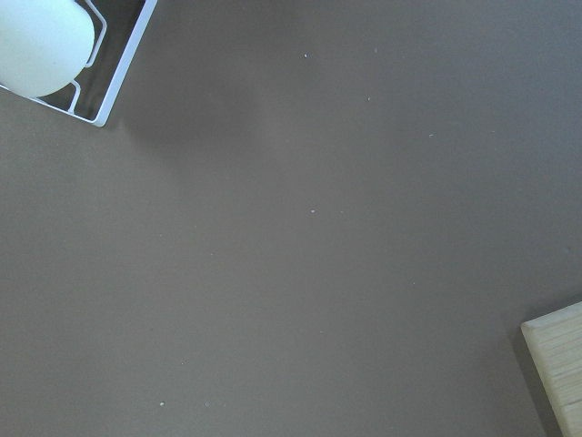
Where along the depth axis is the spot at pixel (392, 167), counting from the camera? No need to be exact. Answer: approximately 35 centimetres
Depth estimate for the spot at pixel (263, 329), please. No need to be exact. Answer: approximately 35 centimetres
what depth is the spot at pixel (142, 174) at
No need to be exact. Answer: approximately 37 centimetres
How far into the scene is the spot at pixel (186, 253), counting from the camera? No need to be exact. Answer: approximately 36 centimetres
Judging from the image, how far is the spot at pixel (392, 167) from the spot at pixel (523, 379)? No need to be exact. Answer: approximately 20 centimetres
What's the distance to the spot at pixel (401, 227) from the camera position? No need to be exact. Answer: approximately 35 centimetres
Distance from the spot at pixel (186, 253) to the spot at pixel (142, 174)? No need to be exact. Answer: approximately 8 centimetres
